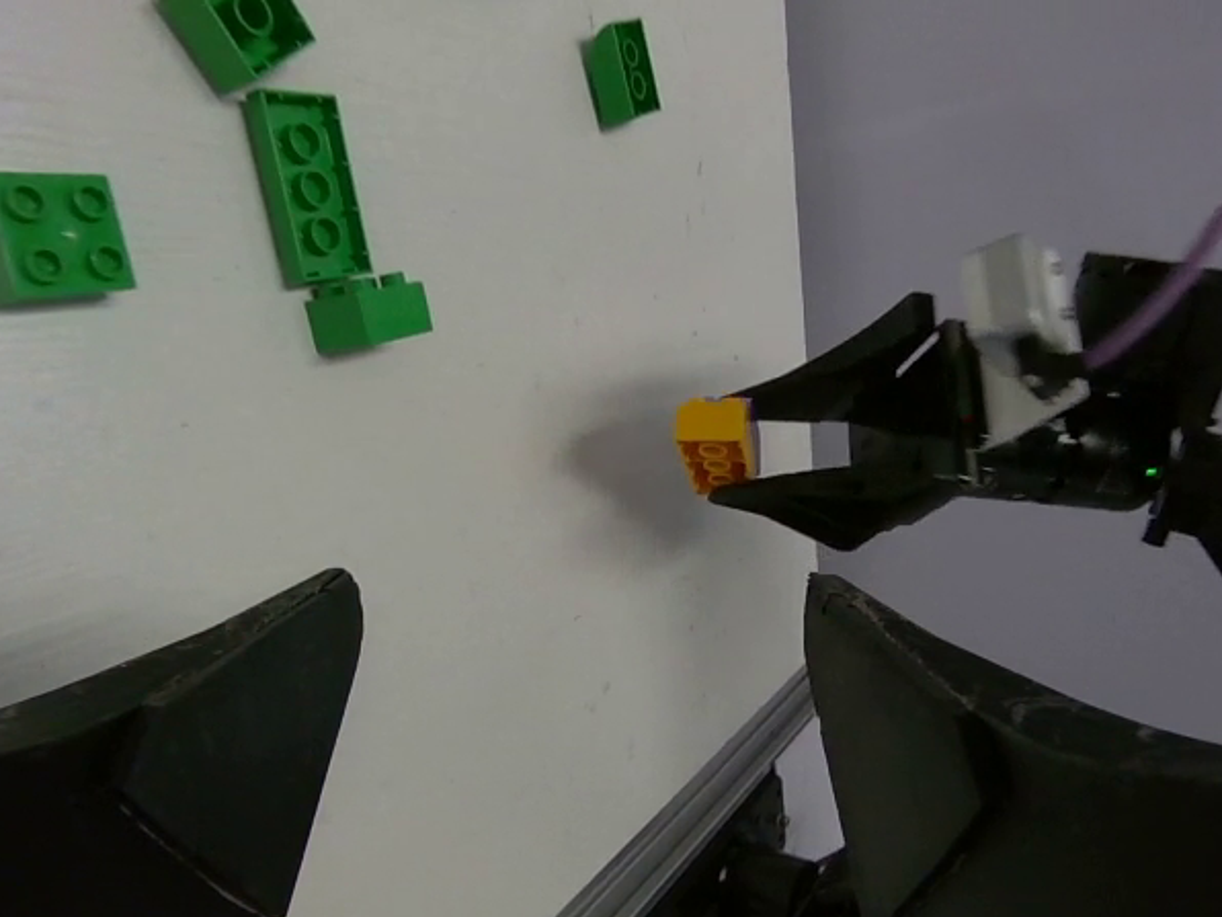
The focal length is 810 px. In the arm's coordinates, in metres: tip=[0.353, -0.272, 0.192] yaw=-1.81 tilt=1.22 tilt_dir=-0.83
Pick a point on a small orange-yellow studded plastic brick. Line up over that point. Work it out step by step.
Small orange-yellow studded plastic brick: at (716, 429)
Spot straight below the gripper: (115, 556)
Offset right in the image ≈ 0.206 m
Offset up in the image ≈ 0.050 m
Image right, in the arm's axes = (cos(yaw), sin(yaw)) = (cos(-1.81), sin(-1.81)) = (-0.237, -0.972)
Image up, in the arm's axes = (-sin(yaw), cos(yaw)) = (0.972, -0.237)
Move = offset right × image right + offset up × image up = 0.206 × (-0.237, -0.972) + 0.050 × (0.972, -0.237) = (0.000, -0.212) m
New position = tip + move = (0.353, -0.272) + (0.000, -0.212) = (0.353, -0.484) m
Distance to move = √(0.000² + (-0.212)²) = 0.212 m
Lined up to begin with (within 0.02 m)? 0.212 ≥ 0.02, so no
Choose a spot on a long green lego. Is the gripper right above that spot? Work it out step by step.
Long green lego: at (365, 312)
Spot straight below the gripper: (115, 556)
Offset right in the image ≈ 0.067 m
Offset up in the image ≈ 0.084 m
Image right, in the arm's axes = (cos(yaw), sin(yaw)) = (cos(-1.81), sin(-1.81)) = (-0.237, -0.972)
Image up, in the arm's axes = (-sin(yaw), cos(yaw)) = (0.972, -0.237)
Move = offset right × image right + offset up × image up = 0.067 × (-0.237, -0.972) + 0.084 × (0.972, -0.237) = (0.066, -0.085) m
New position = tip + move = (0.353, -0.272) + (0.066, -0.085) = (0.419, -0.357) m
Distance to move = √(0.066² + (-0.085)²) = 0.108 m
Lined up (within 0.02 m)? 0.108 ≥ 0.02, so no
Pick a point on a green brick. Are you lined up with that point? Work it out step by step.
Green brick: at (46, 234)
Spot straight below the gripper: (115, 556)
Offset right in the image ≈ -0.028 m
Offset up in the image ≈ 0.088 m
Image right, in the arm's axes = (cos(yaw), sin(yaw)) = (cos(-1.81), sin(-1.81)) = (-0.237, -0.972)
Image up, in the arm's axes = (-sin(yaw), cos(yaw)) = (0.972, -0.237)
Move = offset right × image right + offset up × image up = -0.028 × (-0.237, -0.972) + 0.088 × (0.972, -0.237) = (0.092, 0.006) m
New position = tip + move = (0.353, -0.272) + (0.092, 0.006) = (0.445, -0.266) m
Distance to move = √(0.092² + 0.006²) = 0.092 m
Lined up (within 0.02 m)? 0.092 ≥ 0.02, so no
